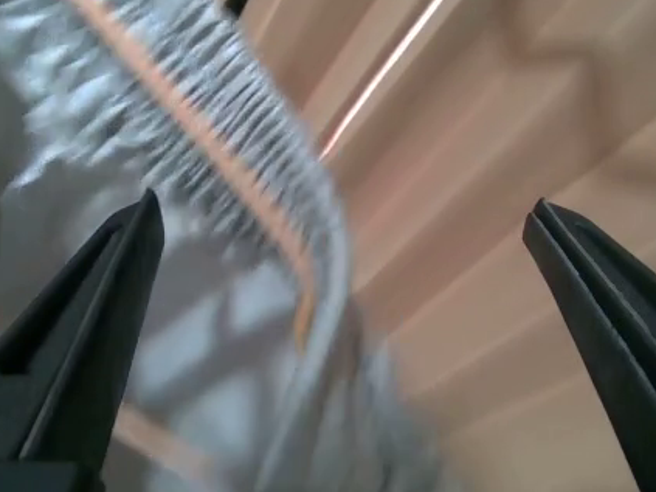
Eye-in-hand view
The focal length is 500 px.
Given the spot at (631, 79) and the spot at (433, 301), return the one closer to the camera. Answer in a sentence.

The nearer to the camera, of the spot at (631, 79) and the spot at (433, 301), is the spot at (631, 79).

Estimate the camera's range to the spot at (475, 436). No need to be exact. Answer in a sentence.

The range from the camera to the spot at (475, 436) is 33 in.

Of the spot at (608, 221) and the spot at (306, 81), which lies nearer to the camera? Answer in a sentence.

Between the spot at (608, 221) and the spot at (306, 81), the one more in the foreground is the spot at (608, 221).

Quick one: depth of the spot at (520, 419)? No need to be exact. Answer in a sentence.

The spot at (520, 419) appears at a camera distance of 30 in.

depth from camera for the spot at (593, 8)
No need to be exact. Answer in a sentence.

In camera coordinates, the spot at (593, 8) has a depth of 21 in.

